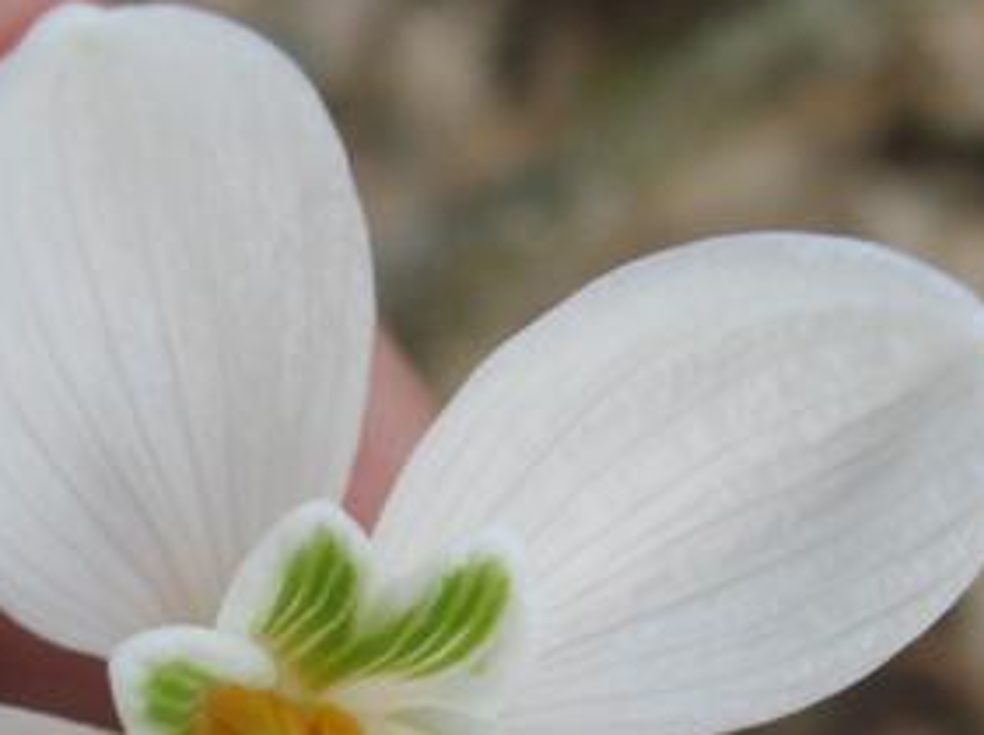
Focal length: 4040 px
Can you tell how far the outer white petal at pixel (120, 320) is from the camera?
a. 0.093 m
b. 0.052 m
Answer: a. 0.093 m
So how far away from us is the spot at (856, 407) in this picture?
a. 0.045 m
b. 0.093 m
Answer: b. 0.093 m
Work out how far the outer white petal at pixel (120, 320) is from the spot at (162, 708). I need it in metres.
Answer: 0.009 m.
The spot at (285, 260) — depth?
a. 0.313 m
b. 0.574 m
c. 0.093 m
d. 0.171 m
Answer: c. 0.093 m
What distance separates the spot at (859, 397) from the camera?
a. 0.142 m
b. 0.040 m
c. 0.093 m
d. 0.061 m
Answer: c. 0.093 m
